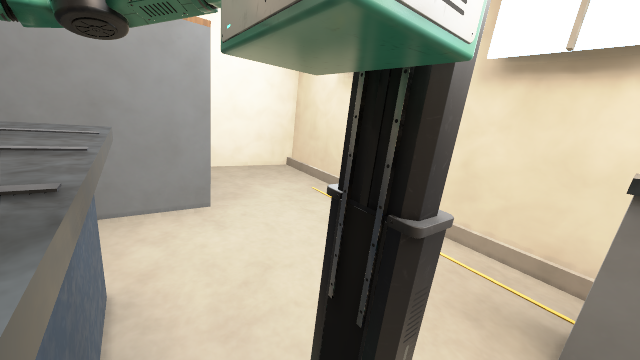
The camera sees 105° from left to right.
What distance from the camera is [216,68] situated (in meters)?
3.657

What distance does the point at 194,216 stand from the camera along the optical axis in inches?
86.72

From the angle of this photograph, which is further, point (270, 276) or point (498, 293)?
point (498, 293)

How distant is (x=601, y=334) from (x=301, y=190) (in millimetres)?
2739

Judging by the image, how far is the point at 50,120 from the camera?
165.6 centimetres

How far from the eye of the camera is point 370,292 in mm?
381

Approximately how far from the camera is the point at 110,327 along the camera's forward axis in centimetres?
107.8

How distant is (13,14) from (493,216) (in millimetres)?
2712

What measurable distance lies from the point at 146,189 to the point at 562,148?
325.9cm

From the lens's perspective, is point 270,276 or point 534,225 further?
point 534,225

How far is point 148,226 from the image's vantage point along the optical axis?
6.377 ft

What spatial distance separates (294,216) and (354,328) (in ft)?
6.774

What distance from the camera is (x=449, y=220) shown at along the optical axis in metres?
0.353

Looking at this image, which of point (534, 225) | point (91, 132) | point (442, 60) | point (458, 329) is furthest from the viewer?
point (534, 225)

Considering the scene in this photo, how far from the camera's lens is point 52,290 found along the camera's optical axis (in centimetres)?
25.1

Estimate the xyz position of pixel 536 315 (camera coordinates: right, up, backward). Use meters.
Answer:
(1.291, -0.808, -1.465)

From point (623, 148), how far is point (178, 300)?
2.787 m

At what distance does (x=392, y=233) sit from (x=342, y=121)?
3409 mm

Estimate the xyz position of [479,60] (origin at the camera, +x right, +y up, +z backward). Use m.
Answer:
(1.401, 1.050, -2.158)

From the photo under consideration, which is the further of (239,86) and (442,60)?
(239,86)

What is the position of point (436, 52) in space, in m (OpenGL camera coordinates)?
(0.100, 0.110, -0.211)

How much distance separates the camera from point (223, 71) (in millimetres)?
3723

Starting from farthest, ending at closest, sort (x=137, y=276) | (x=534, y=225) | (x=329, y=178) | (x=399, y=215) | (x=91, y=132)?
(x=329, y=178)
(x=534, y=225)
(x=137, y=276)
(x=91, y=132)
(x=399, y=215)
